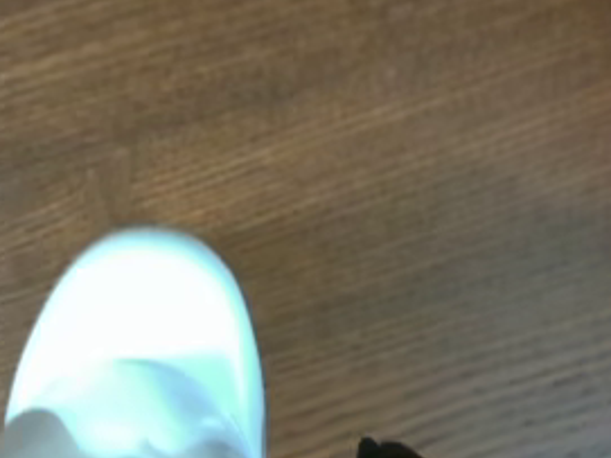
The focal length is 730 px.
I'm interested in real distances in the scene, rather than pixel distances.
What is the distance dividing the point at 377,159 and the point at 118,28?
74 millimetres

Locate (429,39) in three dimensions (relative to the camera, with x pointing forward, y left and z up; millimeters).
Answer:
(193, -30, 48)

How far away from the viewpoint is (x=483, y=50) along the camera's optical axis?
195 mm

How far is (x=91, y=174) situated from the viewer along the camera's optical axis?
18.0 centimetres

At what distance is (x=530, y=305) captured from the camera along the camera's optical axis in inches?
7.63

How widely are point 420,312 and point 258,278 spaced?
4.0cm

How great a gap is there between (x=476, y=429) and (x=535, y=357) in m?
0.022

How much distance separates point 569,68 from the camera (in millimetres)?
198

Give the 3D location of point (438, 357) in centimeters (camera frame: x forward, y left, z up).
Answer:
(19.0, -3.1, -3.1)

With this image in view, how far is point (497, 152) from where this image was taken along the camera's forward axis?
19.4 centimetres

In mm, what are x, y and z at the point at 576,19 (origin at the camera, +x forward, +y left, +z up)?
(199, -65, 52)

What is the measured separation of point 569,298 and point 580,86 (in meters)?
0.052

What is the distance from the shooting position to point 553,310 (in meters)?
0.194

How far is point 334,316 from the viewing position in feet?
0.612

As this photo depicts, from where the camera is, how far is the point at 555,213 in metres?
0.196

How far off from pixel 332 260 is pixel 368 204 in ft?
0.055

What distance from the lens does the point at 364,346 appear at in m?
0.187

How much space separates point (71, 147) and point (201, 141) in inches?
1.32
